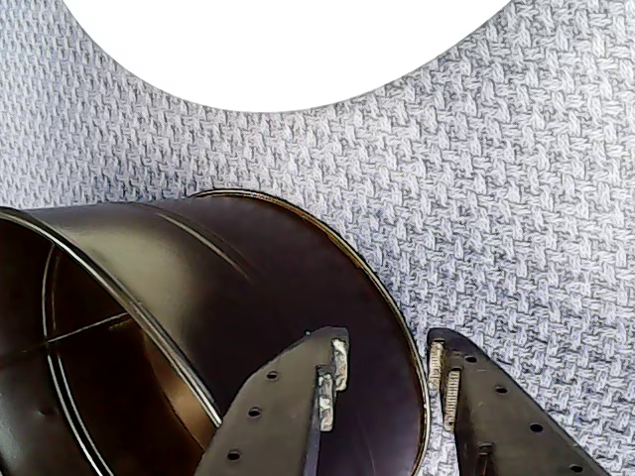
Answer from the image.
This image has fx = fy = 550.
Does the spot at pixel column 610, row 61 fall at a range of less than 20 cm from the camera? yes
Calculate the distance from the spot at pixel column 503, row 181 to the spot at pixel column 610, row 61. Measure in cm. 5
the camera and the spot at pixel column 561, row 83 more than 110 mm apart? yes
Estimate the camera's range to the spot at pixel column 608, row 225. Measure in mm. 155
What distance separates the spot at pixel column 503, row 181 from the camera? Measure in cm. 17
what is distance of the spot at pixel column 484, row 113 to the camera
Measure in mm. 164
